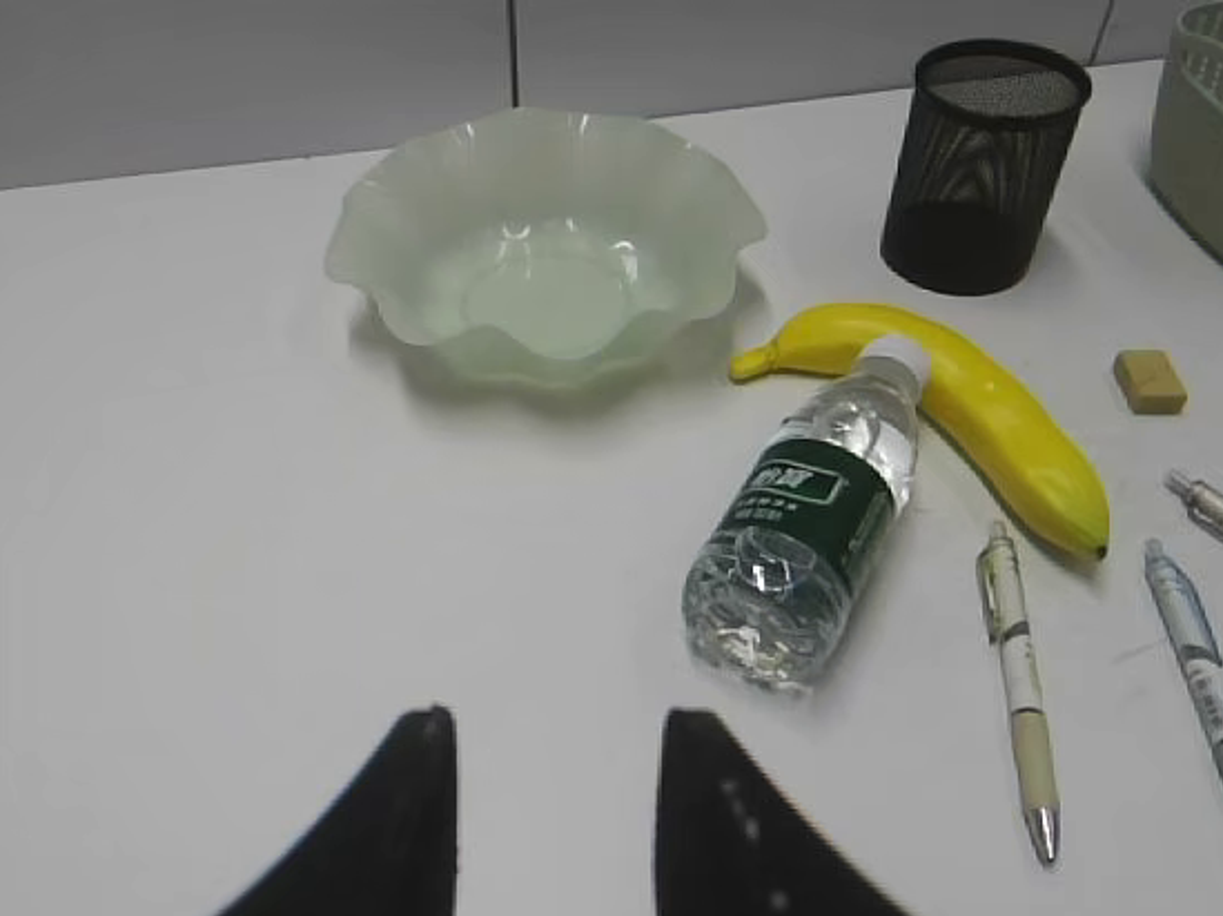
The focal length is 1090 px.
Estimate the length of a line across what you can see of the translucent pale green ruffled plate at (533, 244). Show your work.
Actual span ≈ 19.9 cm
Edges: (337, 229), (737, 263)
Span in pixels = √((737 - 337)² + (263 - 229)²) = 401 px
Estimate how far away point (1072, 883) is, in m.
0.356
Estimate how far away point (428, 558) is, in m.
0.460
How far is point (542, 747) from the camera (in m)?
0.396
